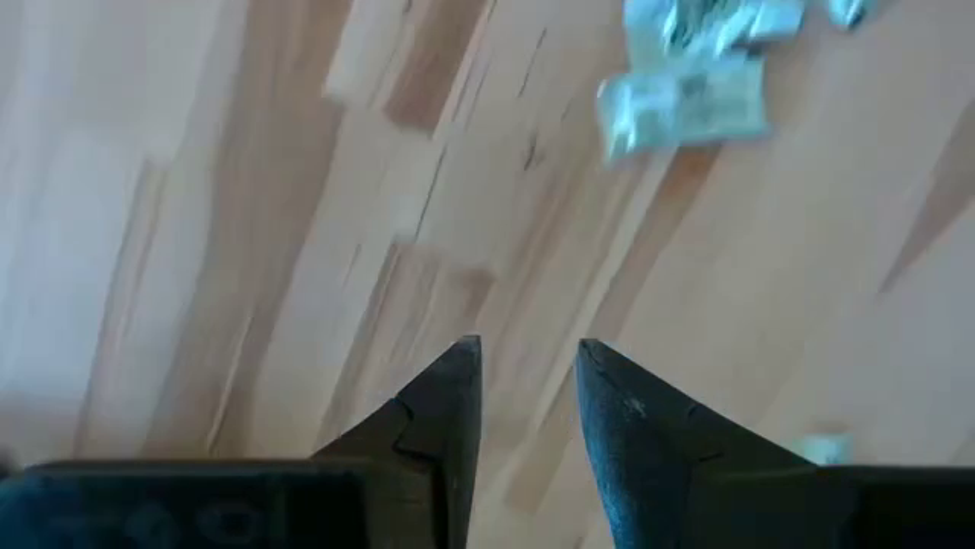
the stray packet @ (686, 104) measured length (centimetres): 6
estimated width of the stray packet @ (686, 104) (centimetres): 3
